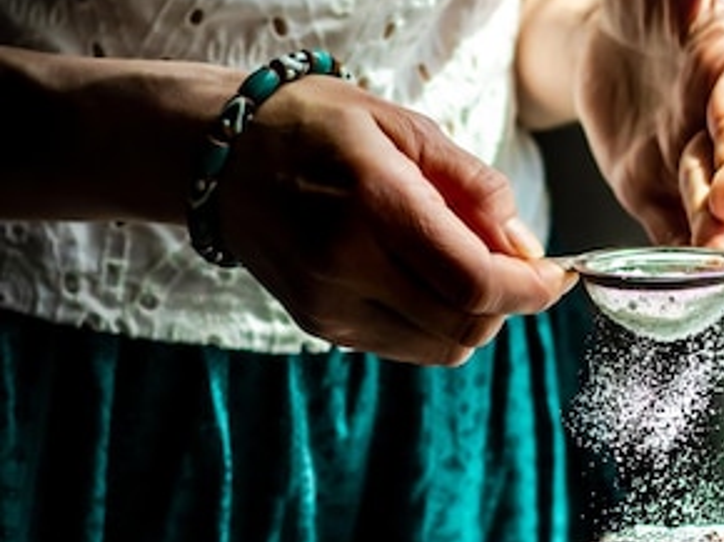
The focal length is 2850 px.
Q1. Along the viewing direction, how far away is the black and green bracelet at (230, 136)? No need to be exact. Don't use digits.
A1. eighty-nine centimetres

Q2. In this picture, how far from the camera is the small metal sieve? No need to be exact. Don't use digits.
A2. ninety-six centimetres

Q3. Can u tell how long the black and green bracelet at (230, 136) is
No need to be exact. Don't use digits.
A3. seven centimetres

